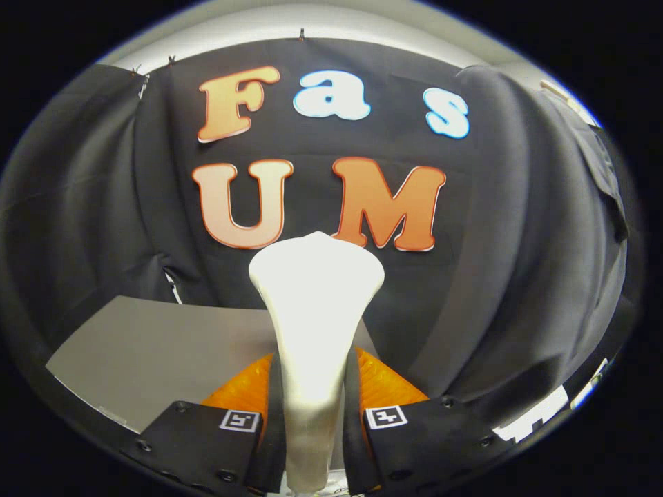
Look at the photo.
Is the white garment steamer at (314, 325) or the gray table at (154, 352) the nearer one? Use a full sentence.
Out of the white garment steamer at (314, 325) and the gray table at (154, 352), closest to the camera is the white garment steamer.

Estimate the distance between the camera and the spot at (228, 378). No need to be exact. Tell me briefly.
The camera depth at the spot at (228, 378) is 20 cm.

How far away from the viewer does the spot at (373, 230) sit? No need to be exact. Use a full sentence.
Seen from the camera, the spot at (373, 230) lies at a depth of 75 cm.

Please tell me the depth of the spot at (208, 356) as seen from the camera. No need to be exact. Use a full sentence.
Seen from the camera, the spot at (208, 356) lies at a depth of 23 cm.

